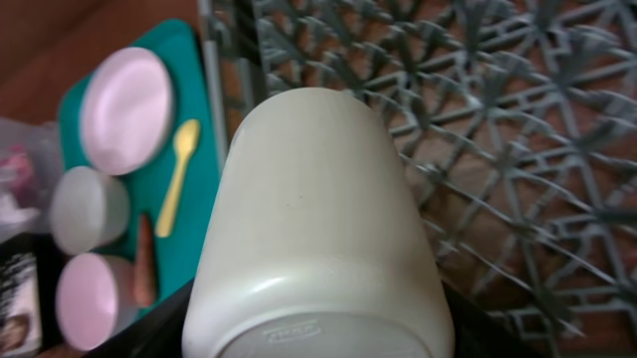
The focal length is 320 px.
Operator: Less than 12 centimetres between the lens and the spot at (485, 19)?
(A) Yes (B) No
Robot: B
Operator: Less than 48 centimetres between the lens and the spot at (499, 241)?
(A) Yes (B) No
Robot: A
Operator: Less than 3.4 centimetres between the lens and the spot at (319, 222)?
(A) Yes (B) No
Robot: B
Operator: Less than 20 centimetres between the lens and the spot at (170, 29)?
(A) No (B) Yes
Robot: A
